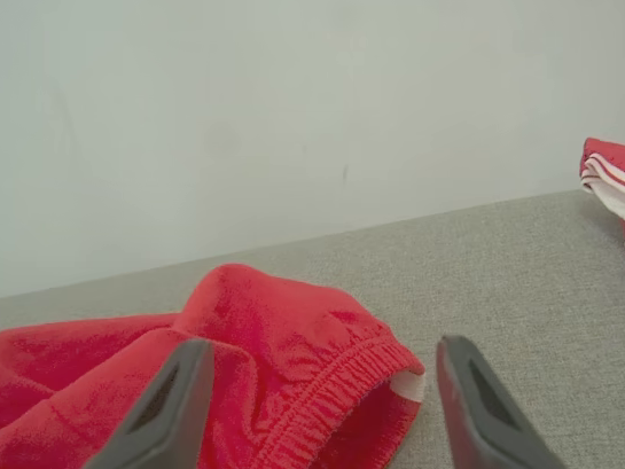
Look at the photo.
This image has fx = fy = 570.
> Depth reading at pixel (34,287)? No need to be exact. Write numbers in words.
Seven hundred twenty-seven millimetres
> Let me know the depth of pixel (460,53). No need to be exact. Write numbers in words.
Five hundred forty-six millimetres
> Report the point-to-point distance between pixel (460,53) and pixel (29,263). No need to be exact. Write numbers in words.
Five hundred forty-eight millimetres
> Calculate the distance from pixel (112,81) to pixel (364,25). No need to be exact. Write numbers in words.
Two hundred fifty-seven millimetres
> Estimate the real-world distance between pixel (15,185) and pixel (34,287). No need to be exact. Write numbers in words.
One hundred thirty-two millimetres
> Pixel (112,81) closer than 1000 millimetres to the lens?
Yes
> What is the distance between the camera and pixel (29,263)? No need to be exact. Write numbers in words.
Seven hundred twelve millimetres
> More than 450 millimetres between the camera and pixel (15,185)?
Yes
